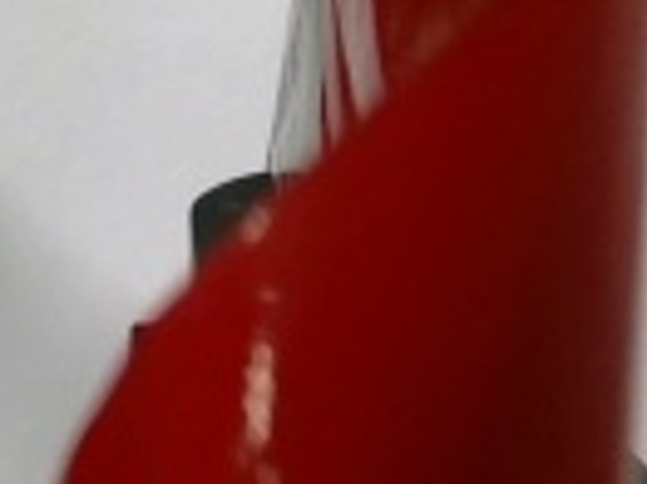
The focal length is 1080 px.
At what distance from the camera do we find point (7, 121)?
386 millimetres

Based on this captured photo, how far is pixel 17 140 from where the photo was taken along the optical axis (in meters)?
0.381

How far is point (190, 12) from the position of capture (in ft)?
1.383

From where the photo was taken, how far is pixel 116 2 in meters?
0.424

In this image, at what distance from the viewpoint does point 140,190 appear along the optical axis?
36.8 centimetres

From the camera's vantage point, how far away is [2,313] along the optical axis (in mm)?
337

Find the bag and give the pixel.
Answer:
(427,229)

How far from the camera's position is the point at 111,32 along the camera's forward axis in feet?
1.358

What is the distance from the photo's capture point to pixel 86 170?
1.223 feet
